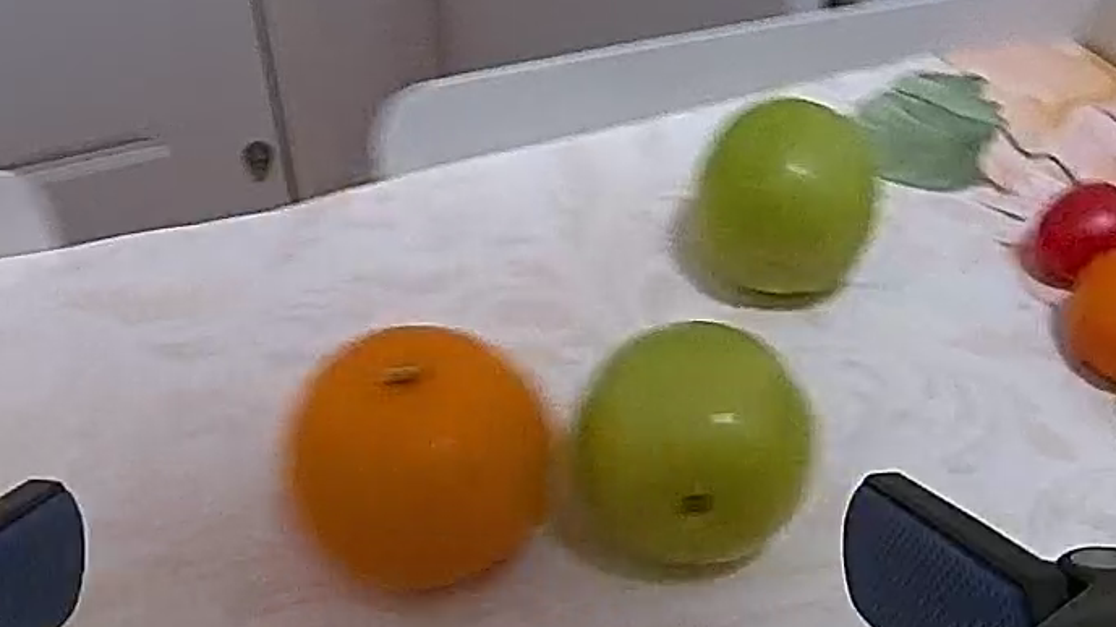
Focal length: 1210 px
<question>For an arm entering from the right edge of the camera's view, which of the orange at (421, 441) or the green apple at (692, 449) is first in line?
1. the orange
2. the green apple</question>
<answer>2.</answer>
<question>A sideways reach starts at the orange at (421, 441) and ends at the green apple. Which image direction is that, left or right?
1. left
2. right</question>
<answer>2.</answer>
